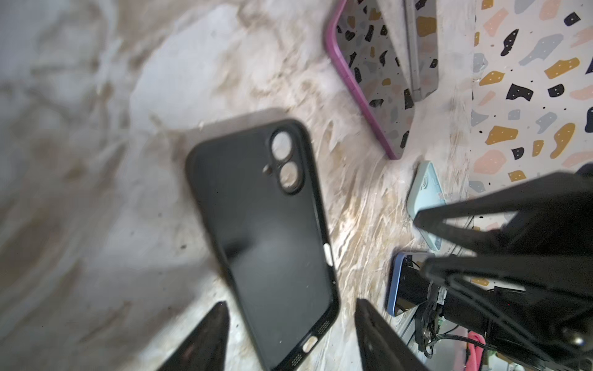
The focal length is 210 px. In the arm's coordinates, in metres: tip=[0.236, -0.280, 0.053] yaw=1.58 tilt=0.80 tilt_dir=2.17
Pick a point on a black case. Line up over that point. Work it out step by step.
Black case: at (266, 227)
Where the gripper would land: (247, 284)
Gap right in the image: about 0.013 m
Gap up in the image: about 0.031 m
Image right, in the arm's axes = (cos(yaw), sin(yaw)) = (cos(1.58), sin(1.58)) = (-0.009, 1.000)
Image up, in the arm's axes = (-sin(yaw), cos(yaw)) = (-1.000, -0.009)
Move = gap right * image right + gap up * image up = 0.013 * (-0.009, 1.000) + 0.031 * (-1.000, -0.009) = (-0.031, 0.013) m
New position = tip + move = (0.236, -0.280) + (-0.031, 0.013) = (0.205, -0.267) m
Length of the move = sqrt((-0.031)^2 + 0.013^2) = 0.034 m
Lined up already (within 0.02 m)? 0.034 >= 0.02, so no
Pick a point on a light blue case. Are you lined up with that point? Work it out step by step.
Light blue case: at (433, 196)
Where the gripper would land: (247, 284)
Gap right in the image: about 0.312 m
Gap up in the image: about 0.037 m
Image right, in the arm's axes = (cos(yaw), sin(yaw)) = (cos(1.58), sin(1.58)) = (-0.009, 1.000)
Image up, in the arm's axes = (-sin(yaw), cos(yaw)) = (-1.000, -0.009)
Move = gap right * image right + gap up * image up = 0.312 * (-0.009, 1.000) + 0.037 * (-1.000, -0.009) = (-0.040, 0.312) m
New position = tip + move = (0.236, -0.280) + (-0.040, 0.312) = (0.196, 0.032) m
Length of the move = sqrt((-0.040)^2 + 0.312^2) = 0.315 m
Lined up (within 0.02 m)? 0.315 >= 0.02, so no
